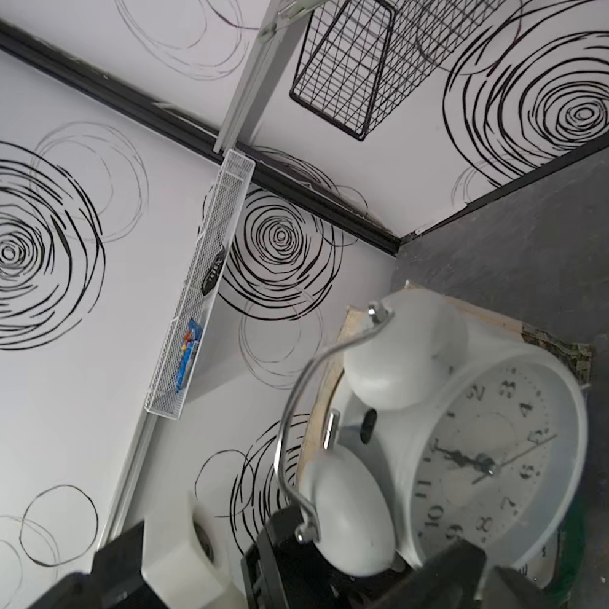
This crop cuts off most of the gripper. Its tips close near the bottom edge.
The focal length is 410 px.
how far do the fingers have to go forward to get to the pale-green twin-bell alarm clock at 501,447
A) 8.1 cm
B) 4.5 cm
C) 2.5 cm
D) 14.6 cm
A
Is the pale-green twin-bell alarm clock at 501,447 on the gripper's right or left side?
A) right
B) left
A
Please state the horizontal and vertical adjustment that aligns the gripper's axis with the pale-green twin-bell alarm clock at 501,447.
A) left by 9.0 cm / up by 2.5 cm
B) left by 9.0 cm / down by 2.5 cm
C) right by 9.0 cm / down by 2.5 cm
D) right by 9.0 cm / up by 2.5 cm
C
